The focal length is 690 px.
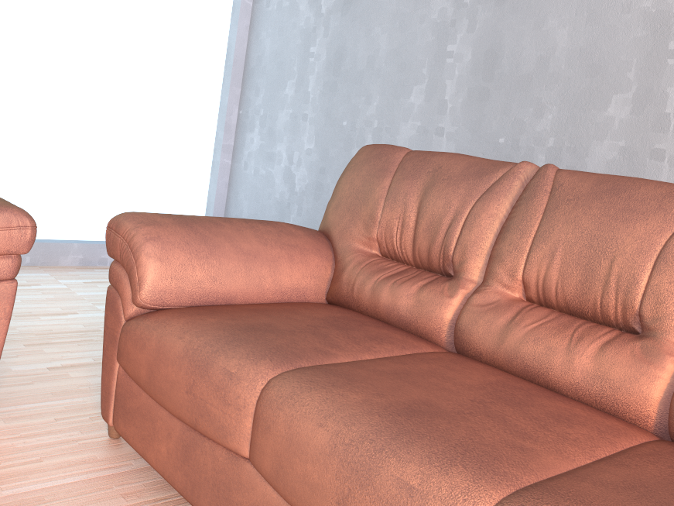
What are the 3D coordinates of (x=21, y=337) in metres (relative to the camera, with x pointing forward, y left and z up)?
(2.71, 1.25, -0.33)

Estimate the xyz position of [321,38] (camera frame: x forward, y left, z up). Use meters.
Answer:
(3.97, 0.09, 1.25)

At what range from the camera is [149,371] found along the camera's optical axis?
1.71 metres

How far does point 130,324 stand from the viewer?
1832 millimetres

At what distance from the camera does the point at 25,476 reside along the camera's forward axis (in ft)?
5.61

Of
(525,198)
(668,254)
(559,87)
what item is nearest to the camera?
(668,254)

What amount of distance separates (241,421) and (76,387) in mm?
1106

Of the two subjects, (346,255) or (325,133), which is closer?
(346,255)

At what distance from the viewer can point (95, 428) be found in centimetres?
203

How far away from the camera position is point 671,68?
2.51 metres

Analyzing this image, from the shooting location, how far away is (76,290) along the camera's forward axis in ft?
11.6

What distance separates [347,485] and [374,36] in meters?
2.92

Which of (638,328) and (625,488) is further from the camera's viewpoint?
(638,328)

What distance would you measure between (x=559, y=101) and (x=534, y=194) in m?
1.19

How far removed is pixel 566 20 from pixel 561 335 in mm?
1737

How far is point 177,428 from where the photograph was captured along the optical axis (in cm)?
166

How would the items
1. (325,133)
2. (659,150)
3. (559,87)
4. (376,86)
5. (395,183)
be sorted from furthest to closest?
(325,133) → (376,86) → (559,87) → (659,150) → (395,183)

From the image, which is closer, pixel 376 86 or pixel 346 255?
pixel 346 255

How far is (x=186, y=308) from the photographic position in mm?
1845

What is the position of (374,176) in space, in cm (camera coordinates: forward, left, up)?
(222, -12, 25)

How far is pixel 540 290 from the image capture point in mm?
1723

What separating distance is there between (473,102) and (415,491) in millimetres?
2385

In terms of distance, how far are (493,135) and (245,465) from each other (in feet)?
6.87
